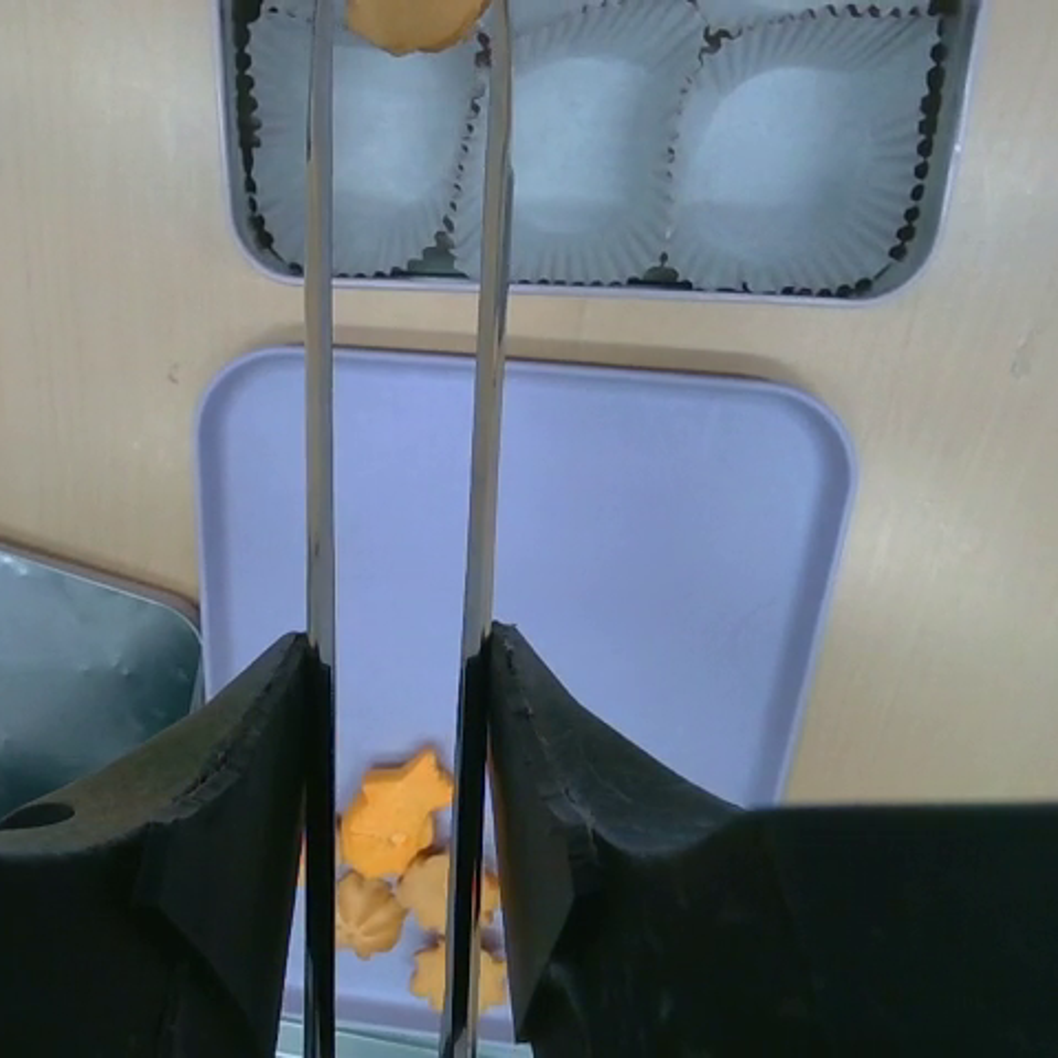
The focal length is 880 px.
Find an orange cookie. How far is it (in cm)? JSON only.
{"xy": [386, 827], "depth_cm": 34.4}
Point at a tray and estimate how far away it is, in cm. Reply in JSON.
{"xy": [675, 505], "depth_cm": 29.9}
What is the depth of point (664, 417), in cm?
28.8
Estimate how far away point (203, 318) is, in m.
0.295
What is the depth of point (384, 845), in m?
0.347
